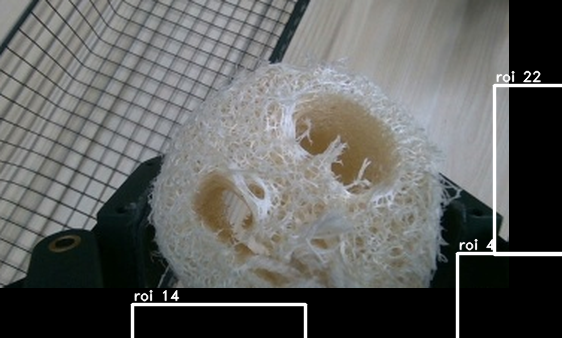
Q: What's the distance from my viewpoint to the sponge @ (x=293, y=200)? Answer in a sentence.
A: The estimated depth of the sponge @ (x=293, y=200) from the camera is 5.4 centimetres.
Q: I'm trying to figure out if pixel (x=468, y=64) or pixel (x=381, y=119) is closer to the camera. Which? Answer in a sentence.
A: Comparing pixel (x=468, y=64) and pixel (x=381, y=119), the smaller distance from the camera belongs to pixel (x=381, y=119).
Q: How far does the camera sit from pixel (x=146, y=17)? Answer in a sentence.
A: In this image, the depth of pixel (x=146, y=17) is roughly 28.3 centimetres.
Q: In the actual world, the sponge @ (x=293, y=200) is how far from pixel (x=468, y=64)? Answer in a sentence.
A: A straight line from the sponge @ (x=293, y=200) to pixel (x=468, y=64) would be 30.7 centimetres long.
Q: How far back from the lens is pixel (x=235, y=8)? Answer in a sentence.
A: Judging by eye, pixel (x=235, y=8) is 28.9 centimetres from the camera.
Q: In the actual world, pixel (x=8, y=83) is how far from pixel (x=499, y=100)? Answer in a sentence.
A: Measured point to point, pixel (x=8, y=83) and pixel (x=499, y=100) are 41.3 centimetres apart.
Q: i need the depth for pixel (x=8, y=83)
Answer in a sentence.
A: Relative to the camera, pixel (x=8, y=83) sits at a depth of 26.1 centimetres.
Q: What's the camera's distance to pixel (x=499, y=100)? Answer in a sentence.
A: Seen from the camera, pixel (x=499, y=100) lies at a depth of 28.0 centimetres.
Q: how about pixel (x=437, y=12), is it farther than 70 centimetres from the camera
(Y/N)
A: N
